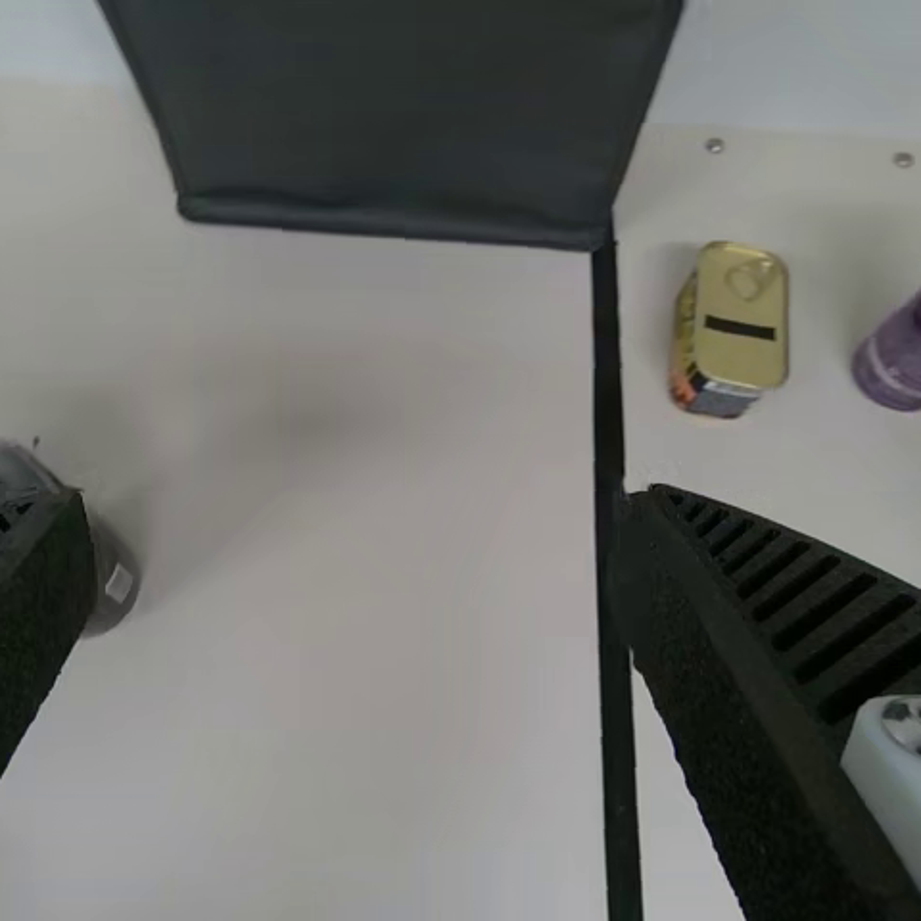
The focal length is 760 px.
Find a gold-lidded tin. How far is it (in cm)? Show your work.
Location: (732, 325)
Edge pixels: (723, 417), (741, 243)
Size in pixels = sqrt((741 - 723)^2 + (417 - 243)^2) = 175 px
Actual size: about 10.9 cm
Distance = focal length * actual size / size in pixels = 760 * 10.9 / 175 = 47.3 cm
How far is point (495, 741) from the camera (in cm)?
39.7
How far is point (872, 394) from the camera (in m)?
0.48
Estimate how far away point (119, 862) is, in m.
0.37
